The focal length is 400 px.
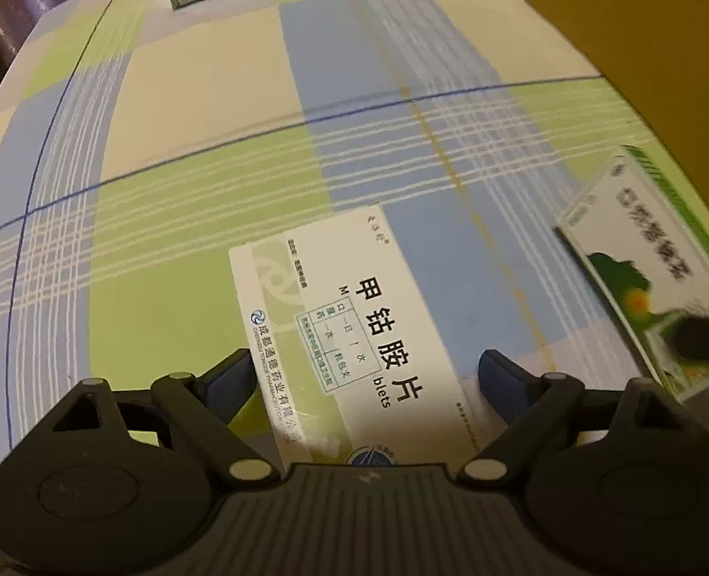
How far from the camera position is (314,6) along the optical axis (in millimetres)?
294

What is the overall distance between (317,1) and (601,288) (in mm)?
329

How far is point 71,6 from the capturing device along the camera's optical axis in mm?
355

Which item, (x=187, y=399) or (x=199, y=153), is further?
(x=199, y=153)

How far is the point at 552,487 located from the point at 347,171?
0.634 ft

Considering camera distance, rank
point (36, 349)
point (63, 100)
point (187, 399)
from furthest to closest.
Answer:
point (63, 100) → point (36, 349) → point (187, 399)

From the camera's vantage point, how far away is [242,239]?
0.660ft

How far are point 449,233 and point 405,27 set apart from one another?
20.1 centimetres

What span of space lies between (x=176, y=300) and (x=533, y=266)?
7.08 inches

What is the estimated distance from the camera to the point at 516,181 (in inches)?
8.26

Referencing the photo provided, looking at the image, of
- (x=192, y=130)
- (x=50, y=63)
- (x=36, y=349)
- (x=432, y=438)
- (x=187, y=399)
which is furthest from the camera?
(x=50, y=63)

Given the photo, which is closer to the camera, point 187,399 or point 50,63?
point 187,399

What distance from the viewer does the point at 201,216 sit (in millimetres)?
209

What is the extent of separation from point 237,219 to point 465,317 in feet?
0.42

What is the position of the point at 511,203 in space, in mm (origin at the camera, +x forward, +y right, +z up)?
(204, 86, 45)

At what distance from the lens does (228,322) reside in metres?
0.18

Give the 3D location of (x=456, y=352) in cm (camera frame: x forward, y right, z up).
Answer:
(17.3, 4.5, -2.9)

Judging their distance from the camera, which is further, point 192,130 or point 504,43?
point 504,43

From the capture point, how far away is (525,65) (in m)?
0.26

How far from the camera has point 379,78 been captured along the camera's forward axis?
0.815 ft

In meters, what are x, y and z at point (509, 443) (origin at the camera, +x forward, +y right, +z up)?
(0.071, 0.030, -0.031)

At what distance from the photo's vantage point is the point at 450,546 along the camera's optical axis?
0.05 metres

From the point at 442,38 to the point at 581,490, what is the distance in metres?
0.32
